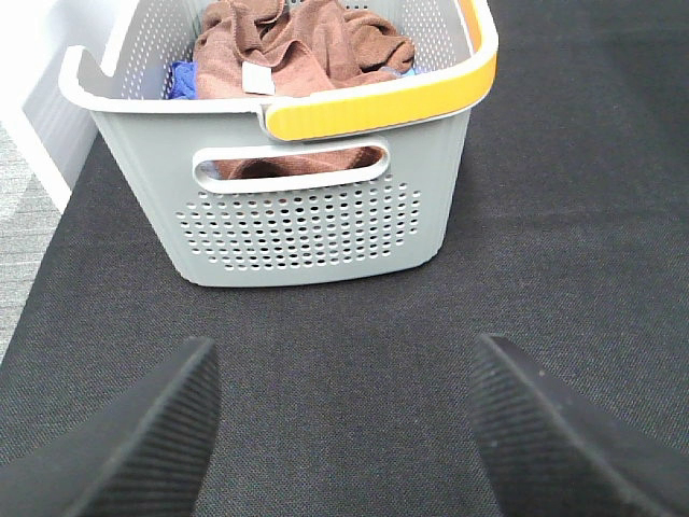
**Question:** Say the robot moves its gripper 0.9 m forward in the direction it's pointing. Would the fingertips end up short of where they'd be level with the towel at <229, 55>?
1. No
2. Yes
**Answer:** 1.

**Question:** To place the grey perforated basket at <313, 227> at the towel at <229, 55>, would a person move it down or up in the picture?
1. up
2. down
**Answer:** 1.

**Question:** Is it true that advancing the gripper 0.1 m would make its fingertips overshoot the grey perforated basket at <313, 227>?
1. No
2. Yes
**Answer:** 1.

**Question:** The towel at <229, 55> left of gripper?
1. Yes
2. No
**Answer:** 1.

